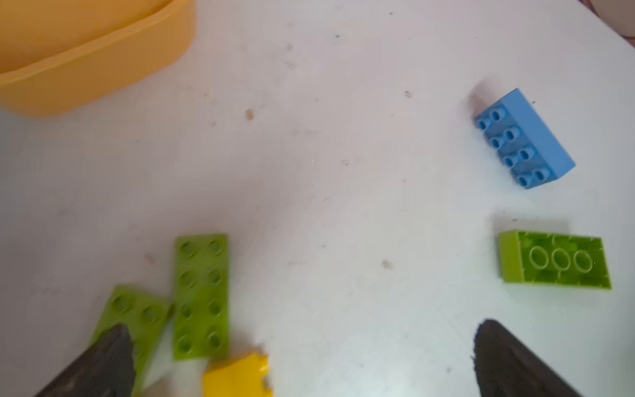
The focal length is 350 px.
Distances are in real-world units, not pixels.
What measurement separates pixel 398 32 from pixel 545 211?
17.3 cm

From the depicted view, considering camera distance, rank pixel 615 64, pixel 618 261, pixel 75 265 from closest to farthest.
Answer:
pixel 75 265, pixel 618 261, pixel 615 64

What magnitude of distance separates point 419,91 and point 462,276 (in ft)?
0.435

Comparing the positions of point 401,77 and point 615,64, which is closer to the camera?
point 401,77

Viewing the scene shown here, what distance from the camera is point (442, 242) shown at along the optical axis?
0.851 feet

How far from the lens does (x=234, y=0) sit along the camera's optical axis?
266 millimetres

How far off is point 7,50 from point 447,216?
0.326 metres

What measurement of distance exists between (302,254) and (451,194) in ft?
0.386

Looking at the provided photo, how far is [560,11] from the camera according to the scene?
327mm

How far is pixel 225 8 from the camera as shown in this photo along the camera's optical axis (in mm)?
264

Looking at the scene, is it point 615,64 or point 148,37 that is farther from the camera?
point 615,64

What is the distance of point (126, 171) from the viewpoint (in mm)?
227

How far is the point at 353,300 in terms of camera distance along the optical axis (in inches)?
9.46

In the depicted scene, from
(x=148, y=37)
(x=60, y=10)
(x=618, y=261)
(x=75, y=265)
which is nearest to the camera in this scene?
(x=148, y=37)

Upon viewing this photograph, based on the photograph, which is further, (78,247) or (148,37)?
(78,247)

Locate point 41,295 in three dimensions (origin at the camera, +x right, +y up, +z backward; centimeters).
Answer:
(-16.0, -5.1, -20.6)

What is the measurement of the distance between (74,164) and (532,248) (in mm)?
305

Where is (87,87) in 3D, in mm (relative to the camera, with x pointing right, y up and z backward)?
(-142, 64, -205)

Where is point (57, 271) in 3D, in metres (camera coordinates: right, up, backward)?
(-0.155, -0.039, -0.210)

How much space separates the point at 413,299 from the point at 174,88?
0.213m

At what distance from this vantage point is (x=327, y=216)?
0.811 ft

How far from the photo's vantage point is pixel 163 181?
0.756 feet

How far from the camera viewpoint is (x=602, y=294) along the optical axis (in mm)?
275
